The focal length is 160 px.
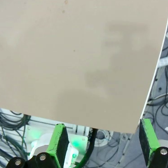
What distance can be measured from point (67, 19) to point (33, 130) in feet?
1.451

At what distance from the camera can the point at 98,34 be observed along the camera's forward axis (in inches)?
13.43

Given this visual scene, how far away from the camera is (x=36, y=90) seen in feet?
1.292

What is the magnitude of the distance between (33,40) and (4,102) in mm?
191

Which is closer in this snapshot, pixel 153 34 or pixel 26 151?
pixel 153 34

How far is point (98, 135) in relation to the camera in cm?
129.7

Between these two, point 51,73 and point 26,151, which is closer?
point 51,73

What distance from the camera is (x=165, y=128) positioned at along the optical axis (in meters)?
1.232

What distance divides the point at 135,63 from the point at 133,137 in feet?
3.632

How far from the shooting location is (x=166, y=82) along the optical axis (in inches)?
43.95

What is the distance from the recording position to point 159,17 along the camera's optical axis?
1.036ft

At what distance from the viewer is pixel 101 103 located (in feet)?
1.283

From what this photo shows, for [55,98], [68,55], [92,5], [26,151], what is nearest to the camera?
[92,5]

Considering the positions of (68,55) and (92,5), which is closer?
(92,5)

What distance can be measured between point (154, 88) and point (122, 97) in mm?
871

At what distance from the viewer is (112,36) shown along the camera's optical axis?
339mm

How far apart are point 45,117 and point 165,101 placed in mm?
1049

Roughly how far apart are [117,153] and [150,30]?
1.270 meters

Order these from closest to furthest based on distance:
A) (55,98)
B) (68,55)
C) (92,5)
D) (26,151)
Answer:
(92,5), (68,55), (55,98), (26,151)

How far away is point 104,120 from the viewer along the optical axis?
405 mm

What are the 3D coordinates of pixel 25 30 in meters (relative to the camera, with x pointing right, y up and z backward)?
(-0.137, 0.124, -0.350)

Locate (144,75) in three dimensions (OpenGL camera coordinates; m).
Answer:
(0.138, 0.021, -0.360)

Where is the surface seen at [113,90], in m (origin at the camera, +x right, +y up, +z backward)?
(0.068, -0.015, -0.378)
